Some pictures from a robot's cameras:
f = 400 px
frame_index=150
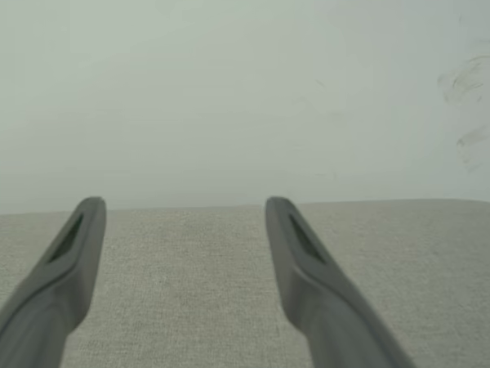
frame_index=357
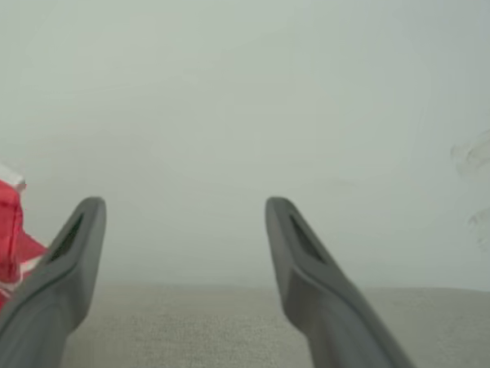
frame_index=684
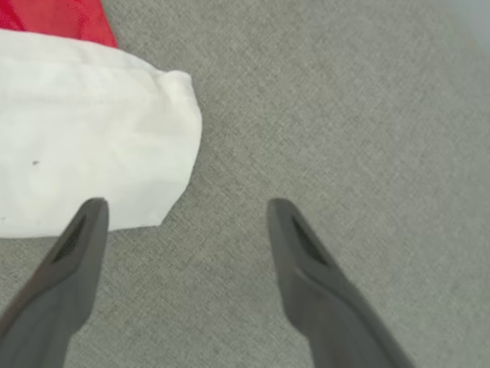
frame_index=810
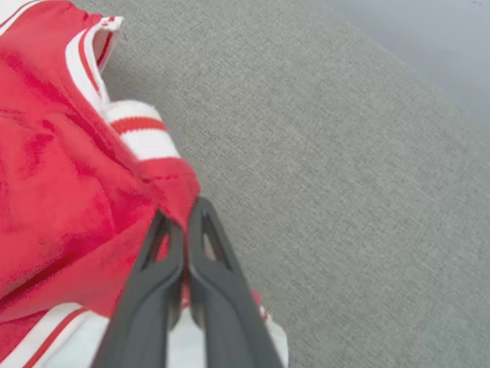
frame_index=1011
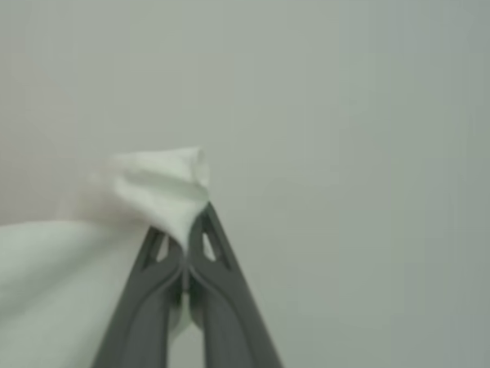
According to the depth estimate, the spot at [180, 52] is 30 cm from the camera.
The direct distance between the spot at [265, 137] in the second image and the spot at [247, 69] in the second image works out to 10 cm.
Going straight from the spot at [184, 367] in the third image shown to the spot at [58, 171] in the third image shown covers 12 cm.
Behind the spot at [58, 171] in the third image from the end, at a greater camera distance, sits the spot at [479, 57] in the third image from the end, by 15 cm.
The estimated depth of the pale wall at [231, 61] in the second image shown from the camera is 54 cm.
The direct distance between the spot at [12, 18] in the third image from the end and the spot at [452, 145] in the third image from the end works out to 28 cm.
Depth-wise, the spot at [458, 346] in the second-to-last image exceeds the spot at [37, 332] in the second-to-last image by 9 cm.
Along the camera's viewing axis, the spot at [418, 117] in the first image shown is 67 cm out.
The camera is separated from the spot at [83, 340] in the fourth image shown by 19 cm.
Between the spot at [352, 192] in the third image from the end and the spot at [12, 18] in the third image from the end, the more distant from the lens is the spot at [352, 192] in the third image from the end.
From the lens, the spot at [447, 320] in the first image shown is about 32 cm away.
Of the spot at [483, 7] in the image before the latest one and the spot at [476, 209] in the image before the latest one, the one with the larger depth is the spot at [483, 7] in the image before the latest one.
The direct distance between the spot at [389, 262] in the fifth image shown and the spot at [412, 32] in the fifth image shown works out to 18 cm.
